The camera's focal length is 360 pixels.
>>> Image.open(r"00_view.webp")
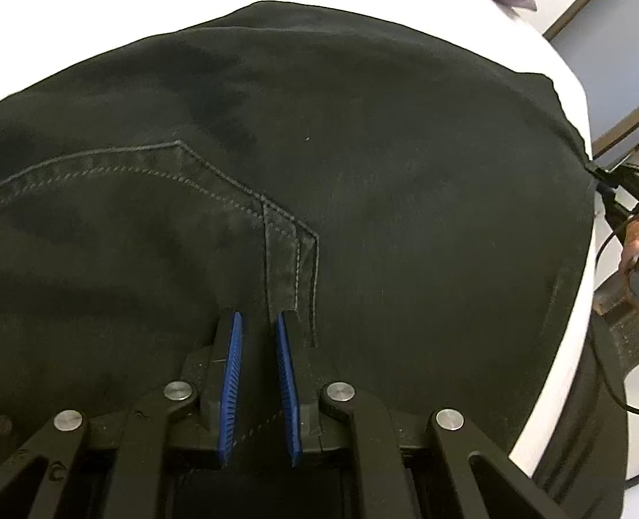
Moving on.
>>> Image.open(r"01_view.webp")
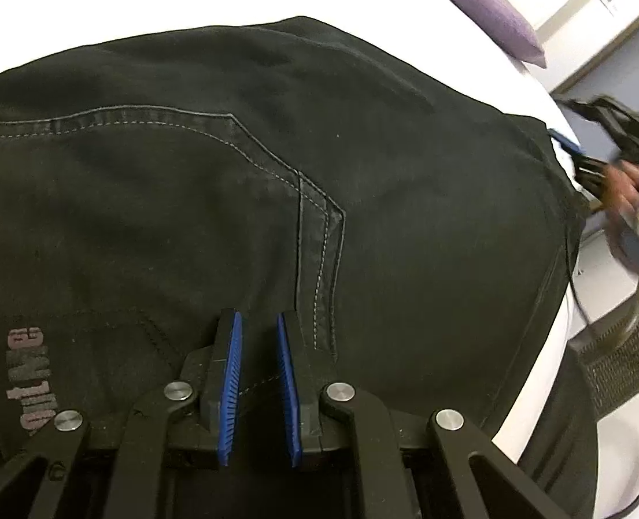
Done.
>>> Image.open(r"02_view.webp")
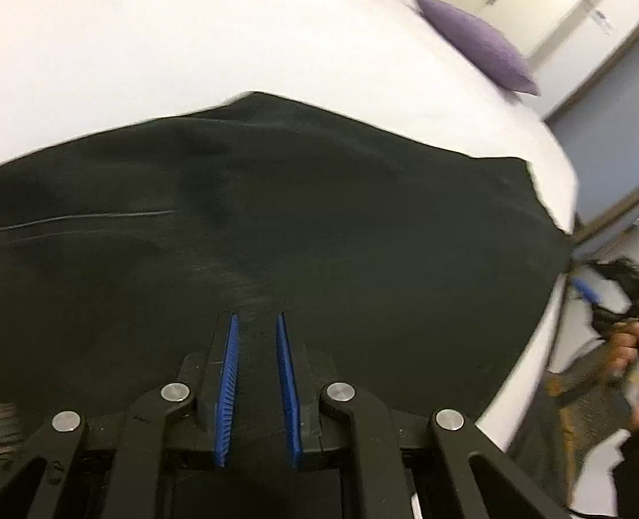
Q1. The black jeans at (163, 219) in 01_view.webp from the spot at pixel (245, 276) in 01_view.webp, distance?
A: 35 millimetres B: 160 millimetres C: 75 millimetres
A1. A

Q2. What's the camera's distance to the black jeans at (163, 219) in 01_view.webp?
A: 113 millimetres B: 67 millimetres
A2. A

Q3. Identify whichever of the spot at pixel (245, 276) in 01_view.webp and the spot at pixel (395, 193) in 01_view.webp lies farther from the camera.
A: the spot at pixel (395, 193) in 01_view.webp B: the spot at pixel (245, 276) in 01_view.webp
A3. A

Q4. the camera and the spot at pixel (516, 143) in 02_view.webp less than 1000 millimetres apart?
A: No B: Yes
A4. B

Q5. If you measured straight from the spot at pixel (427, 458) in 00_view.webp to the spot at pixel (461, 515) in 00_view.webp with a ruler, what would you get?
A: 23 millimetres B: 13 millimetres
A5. A

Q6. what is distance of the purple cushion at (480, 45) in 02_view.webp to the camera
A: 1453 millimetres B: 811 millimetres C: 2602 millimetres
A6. B

